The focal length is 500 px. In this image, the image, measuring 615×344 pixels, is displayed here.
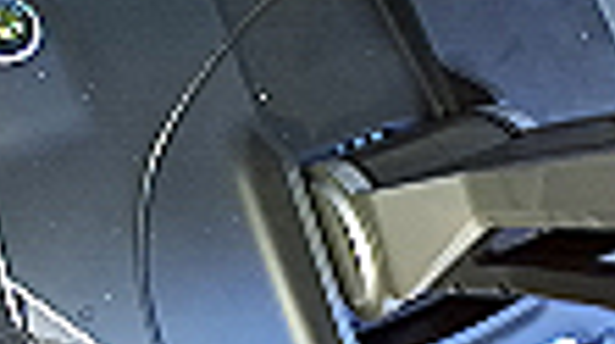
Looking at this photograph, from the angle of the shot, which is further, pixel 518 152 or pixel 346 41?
pixel 346 41

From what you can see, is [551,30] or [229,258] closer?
[229,258]

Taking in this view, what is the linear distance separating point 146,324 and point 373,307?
0.561 feet

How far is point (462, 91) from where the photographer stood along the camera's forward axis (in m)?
0.500

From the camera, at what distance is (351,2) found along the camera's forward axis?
52.9 centimetres

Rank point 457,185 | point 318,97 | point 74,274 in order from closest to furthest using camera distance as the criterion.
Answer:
point 457,185 < point 74,274 < point 318,97

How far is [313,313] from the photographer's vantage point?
1.284 ft

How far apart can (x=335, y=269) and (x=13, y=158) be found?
262mm

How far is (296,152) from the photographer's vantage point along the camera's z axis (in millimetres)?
455

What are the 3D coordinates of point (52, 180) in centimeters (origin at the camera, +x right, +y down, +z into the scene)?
(-19.7, 0.6, 36.6)

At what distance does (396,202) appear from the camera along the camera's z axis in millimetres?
309

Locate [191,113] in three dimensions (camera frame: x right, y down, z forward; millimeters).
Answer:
(-98, -49, 412)

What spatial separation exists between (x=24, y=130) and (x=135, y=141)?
0.084 m

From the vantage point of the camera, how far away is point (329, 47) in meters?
0.504

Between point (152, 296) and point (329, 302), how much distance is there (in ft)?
0.449

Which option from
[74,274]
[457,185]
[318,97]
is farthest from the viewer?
[318,97]

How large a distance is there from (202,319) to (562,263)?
249 mm

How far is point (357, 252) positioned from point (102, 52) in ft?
0.856

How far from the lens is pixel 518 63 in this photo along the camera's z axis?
531mm

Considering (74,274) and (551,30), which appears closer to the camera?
(74,274)

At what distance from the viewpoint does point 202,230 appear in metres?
0.392

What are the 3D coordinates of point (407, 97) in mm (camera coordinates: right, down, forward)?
(99, -75, 514)

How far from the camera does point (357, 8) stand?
0.529 meters
